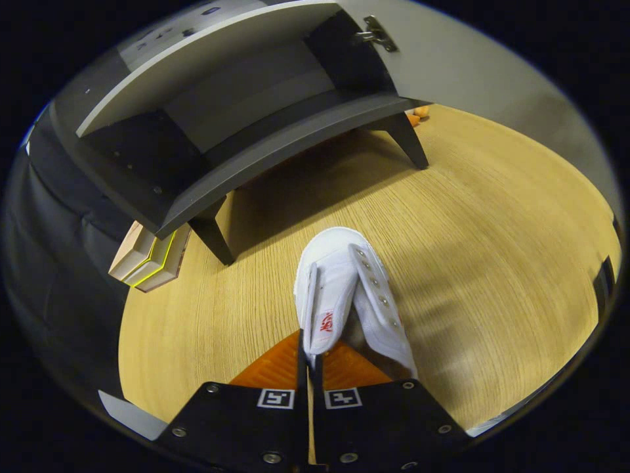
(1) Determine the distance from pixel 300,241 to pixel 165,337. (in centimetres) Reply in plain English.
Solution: roughly 31.7 centimeters
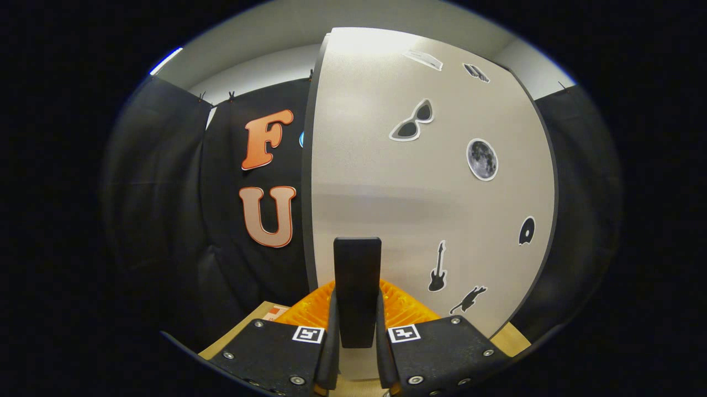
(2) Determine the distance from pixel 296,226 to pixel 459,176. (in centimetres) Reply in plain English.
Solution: roughly 66.3 centimeters
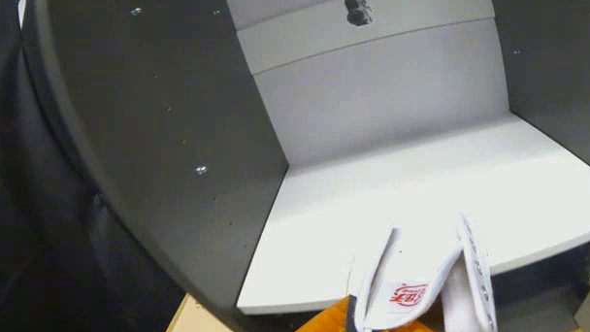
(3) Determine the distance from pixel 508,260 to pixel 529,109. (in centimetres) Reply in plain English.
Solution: roughly 26.3 centimeters
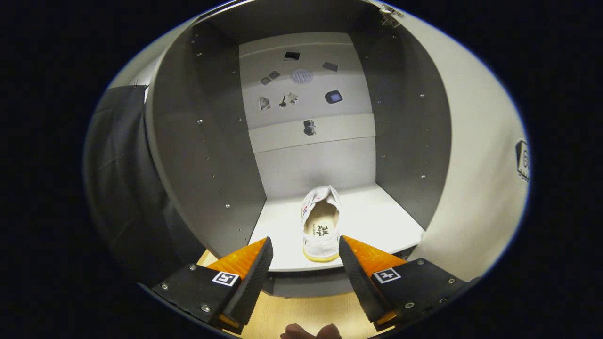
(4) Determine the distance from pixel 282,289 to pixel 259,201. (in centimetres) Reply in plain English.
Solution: roughly 30.0 centimeters
